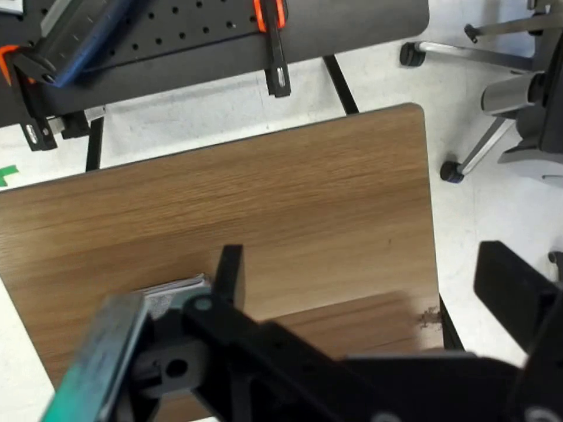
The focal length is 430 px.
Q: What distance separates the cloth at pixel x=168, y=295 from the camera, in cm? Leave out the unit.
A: 62.0
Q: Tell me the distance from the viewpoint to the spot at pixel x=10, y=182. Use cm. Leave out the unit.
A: 127.3
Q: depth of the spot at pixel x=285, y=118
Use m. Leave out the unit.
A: 1.226
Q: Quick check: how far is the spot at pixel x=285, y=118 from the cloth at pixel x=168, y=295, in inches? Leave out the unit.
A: 29.1
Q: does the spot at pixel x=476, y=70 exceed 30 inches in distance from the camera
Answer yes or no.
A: yes
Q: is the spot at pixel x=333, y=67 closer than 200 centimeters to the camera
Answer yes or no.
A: yes
